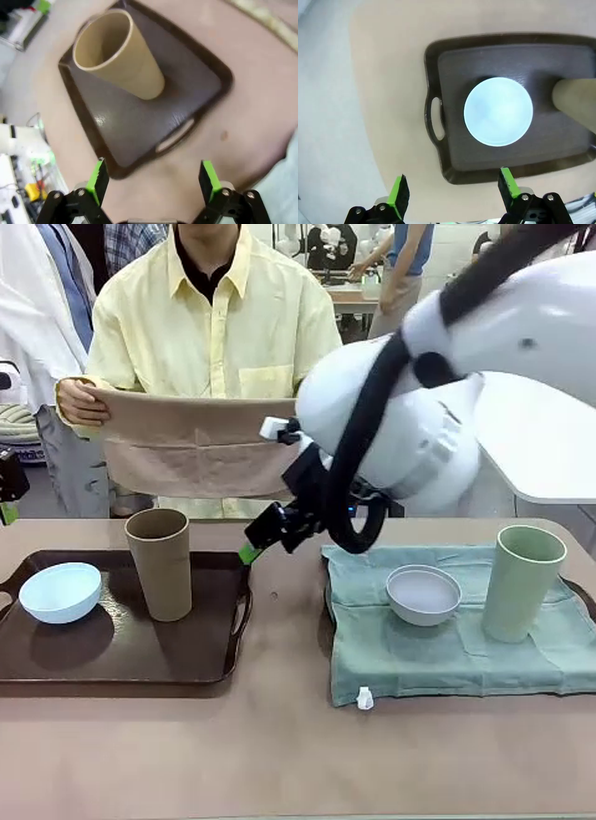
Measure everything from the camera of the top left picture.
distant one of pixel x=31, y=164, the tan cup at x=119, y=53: pixel x=31, y=164
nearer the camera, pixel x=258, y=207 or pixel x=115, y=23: pixel x=258, y=207
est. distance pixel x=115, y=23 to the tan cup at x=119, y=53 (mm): 78
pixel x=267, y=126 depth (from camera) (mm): 232
